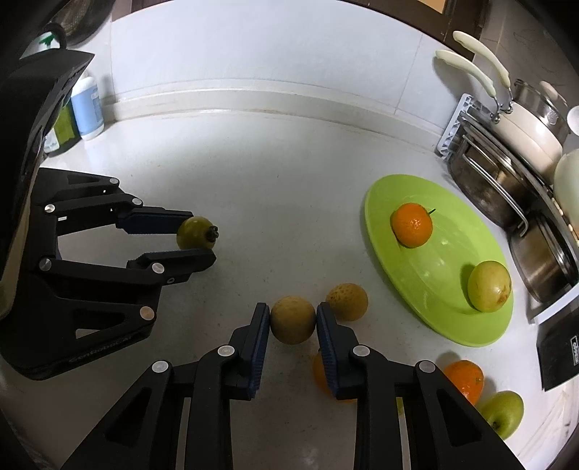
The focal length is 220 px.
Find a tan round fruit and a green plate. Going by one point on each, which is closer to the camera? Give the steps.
Tan round fruit: pixel (293, 319), depth ≈ 11.1 cm
Green plate: pixel (441, 317), depth ≈ 14.0 cm
Depths: 11.1 < 14.0
Answer: tan round fruit
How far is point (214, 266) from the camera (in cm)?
15.7
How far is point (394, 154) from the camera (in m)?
0.326
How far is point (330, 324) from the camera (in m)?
0.096
